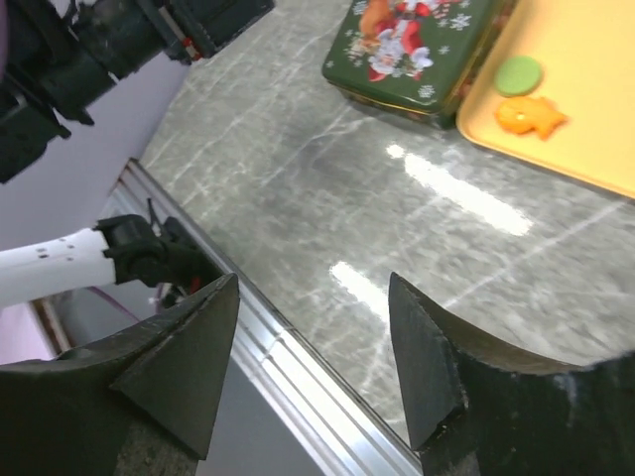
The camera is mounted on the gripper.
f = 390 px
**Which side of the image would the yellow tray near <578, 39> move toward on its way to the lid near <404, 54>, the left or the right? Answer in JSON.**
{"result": "left"}

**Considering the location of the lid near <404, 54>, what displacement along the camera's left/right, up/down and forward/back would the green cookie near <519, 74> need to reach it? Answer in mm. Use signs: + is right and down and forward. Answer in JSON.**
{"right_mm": -120, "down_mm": -27, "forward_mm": 11}

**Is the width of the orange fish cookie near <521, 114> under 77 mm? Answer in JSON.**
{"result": true}

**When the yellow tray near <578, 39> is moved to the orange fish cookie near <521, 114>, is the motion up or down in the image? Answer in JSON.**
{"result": "down"}

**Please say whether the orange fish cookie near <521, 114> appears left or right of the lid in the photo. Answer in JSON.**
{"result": "right"}

